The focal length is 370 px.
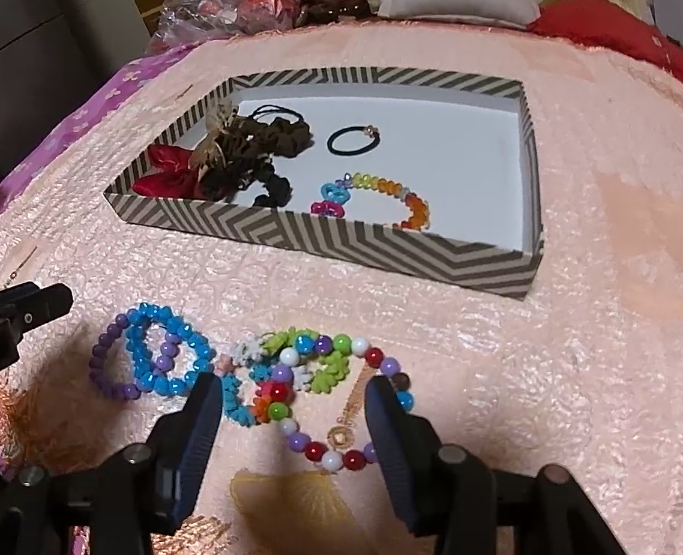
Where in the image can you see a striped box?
(330,239)

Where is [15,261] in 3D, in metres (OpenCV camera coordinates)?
(-0.371, -0.023, 0.299)

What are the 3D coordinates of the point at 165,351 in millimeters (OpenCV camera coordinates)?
(-103, 44, 195)

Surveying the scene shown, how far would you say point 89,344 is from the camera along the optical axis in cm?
21.0

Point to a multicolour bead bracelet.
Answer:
[336,407]

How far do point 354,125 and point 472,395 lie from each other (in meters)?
0.26

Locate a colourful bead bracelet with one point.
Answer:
(391,194)

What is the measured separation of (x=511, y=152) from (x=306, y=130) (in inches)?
6.99

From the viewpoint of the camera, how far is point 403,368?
0.18 meters

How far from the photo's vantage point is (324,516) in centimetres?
13.5

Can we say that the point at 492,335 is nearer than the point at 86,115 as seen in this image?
Yes

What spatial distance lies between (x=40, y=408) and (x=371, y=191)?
28.6cm

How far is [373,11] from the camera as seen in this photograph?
30.44 inches

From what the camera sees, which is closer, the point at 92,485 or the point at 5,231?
the point at 92,485

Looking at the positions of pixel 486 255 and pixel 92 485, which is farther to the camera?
pixel 486 255

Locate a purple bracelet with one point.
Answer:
(100, 356)

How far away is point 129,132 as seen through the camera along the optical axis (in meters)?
0.45

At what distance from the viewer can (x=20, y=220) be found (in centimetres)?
35.5

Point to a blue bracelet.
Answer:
(174, 353)

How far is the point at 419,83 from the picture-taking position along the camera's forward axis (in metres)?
0.32

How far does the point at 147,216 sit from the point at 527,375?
289 millimetres

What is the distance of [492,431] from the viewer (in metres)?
0.15
